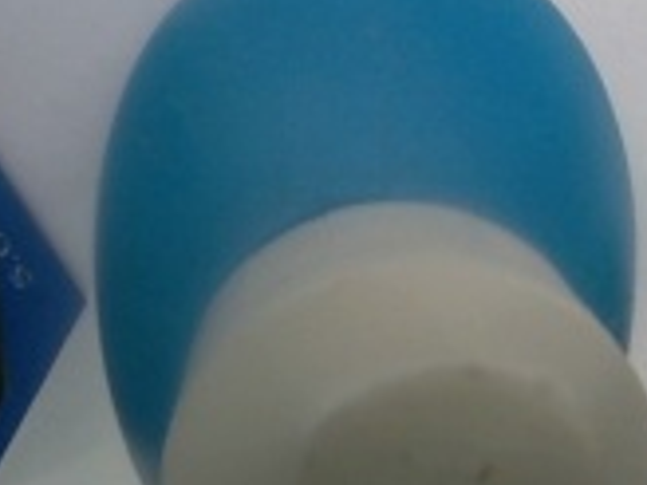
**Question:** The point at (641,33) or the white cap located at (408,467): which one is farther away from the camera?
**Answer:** the point at (641,33)

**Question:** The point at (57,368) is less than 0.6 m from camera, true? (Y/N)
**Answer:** Y

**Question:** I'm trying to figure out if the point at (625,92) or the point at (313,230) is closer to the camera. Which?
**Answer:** the point at (313,230)

